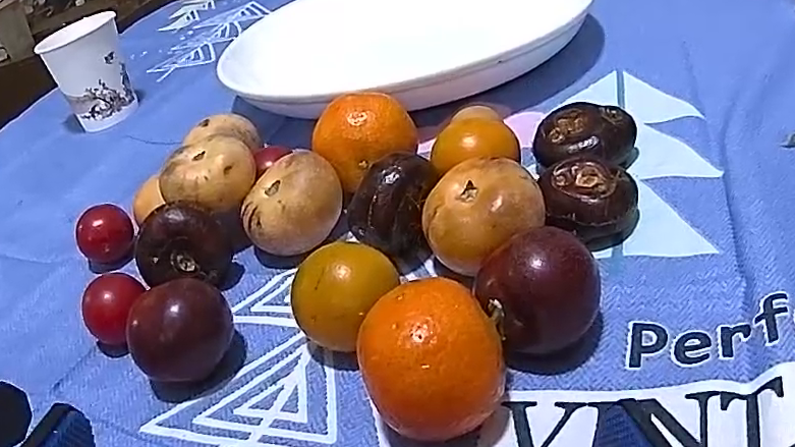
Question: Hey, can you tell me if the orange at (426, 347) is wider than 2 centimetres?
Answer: yes

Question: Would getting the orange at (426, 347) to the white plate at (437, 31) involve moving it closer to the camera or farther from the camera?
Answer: farther

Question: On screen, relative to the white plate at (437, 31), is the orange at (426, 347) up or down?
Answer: down

